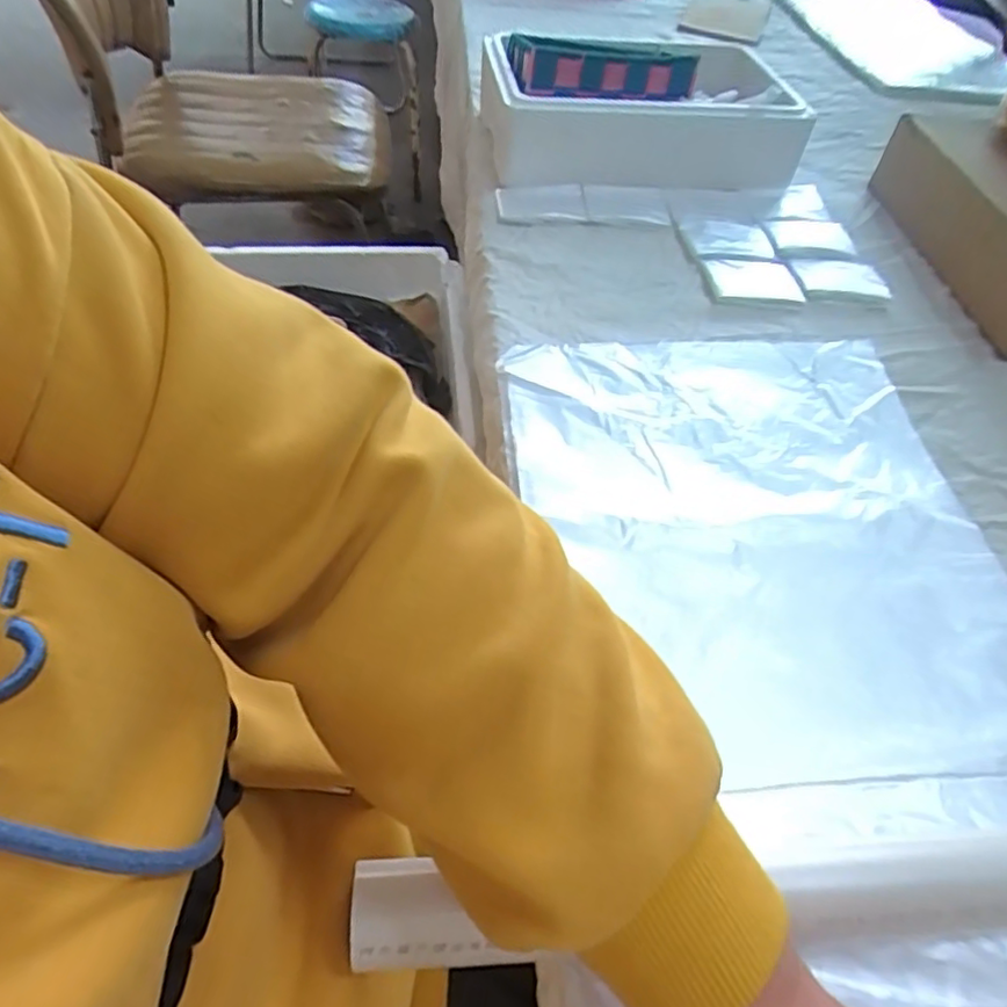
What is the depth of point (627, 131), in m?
0.730
